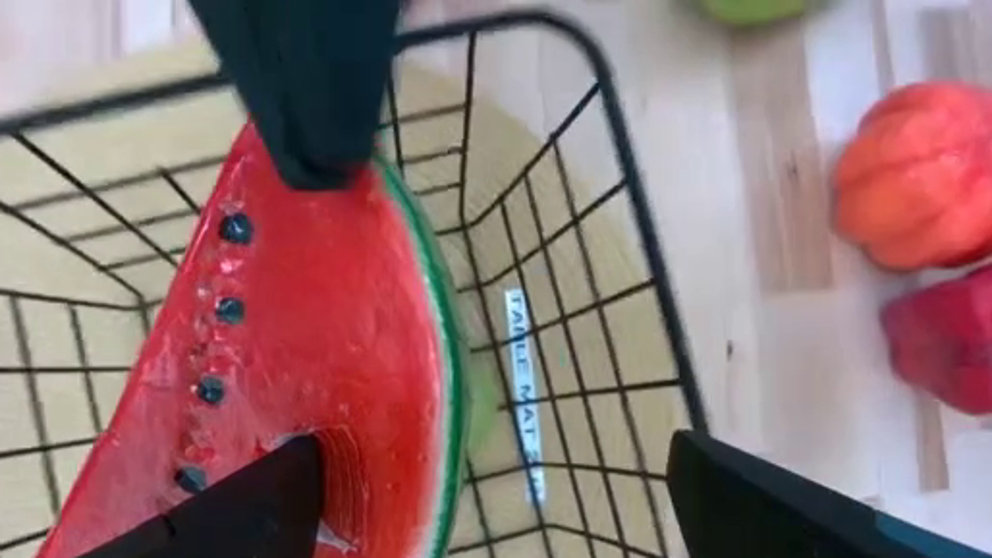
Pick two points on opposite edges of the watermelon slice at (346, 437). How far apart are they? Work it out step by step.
True span ≈ 6.2 cm
Edges: (147, 342), (455, 489)
Apparent span = √((455 − 147)² + (489 − 342)²) = 341 px
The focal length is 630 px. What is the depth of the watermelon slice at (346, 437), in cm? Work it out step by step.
Depth = focal length × true span / apparent span = 630 × 6.2 / 341 = 11.5 cm
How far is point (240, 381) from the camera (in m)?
0.111
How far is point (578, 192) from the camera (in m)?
0.299
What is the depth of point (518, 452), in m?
0.289
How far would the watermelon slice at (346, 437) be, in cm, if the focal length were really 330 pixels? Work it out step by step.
Depth = focal length × true span / apparent span = 330 × 6.2 / 341 = 6.0 cm
